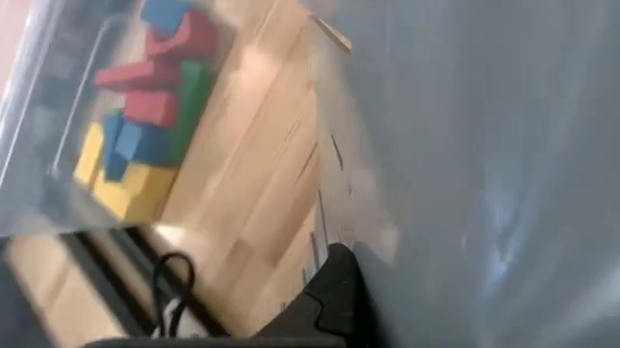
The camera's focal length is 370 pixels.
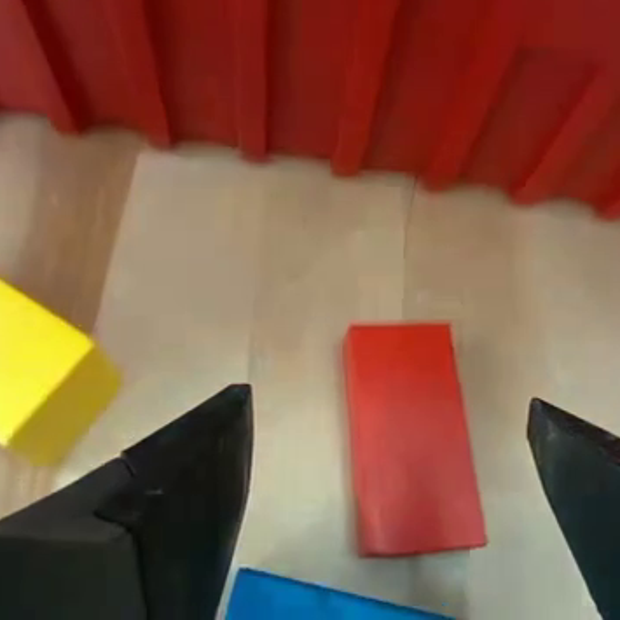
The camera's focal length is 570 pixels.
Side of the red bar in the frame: right.
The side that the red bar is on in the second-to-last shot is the left.
